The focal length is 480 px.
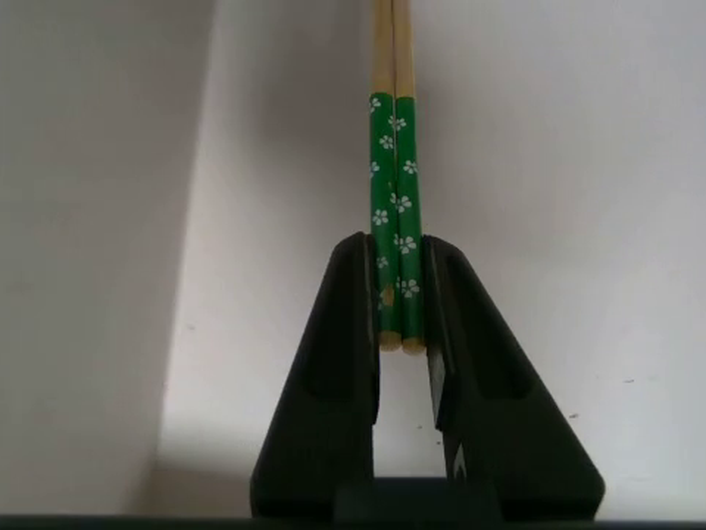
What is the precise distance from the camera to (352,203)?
0.806 ft

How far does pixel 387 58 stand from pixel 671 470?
26.4 centimetres

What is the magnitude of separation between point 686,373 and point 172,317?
0.898 feet

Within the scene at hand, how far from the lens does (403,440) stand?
0.848 ft

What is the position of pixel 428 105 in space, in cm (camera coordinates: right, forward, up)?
(3.8, 24.2, 8.1)

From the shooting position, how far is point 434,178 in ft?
0.823

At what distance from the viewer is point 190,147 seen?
228 millimetres

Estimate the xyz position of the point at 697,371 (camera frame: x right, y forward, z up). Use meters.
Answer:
(0.186, 0.254, -0.058)

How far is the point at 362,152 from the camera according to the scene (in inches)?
9.53

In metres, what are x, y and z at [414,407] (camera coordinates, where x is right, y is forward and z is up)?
(0.033, 0.257, -0.076)

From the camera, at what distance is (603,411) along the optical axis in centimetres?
25.6

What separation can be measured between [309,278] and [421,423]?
0.098 meters

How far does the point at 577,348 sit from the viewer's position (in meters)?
0.255

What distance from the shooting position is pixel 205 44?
8.64 inches

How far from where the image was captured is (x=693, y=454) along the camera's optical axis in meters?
0.256

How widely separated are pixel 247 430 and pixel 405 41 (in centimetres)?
20.8
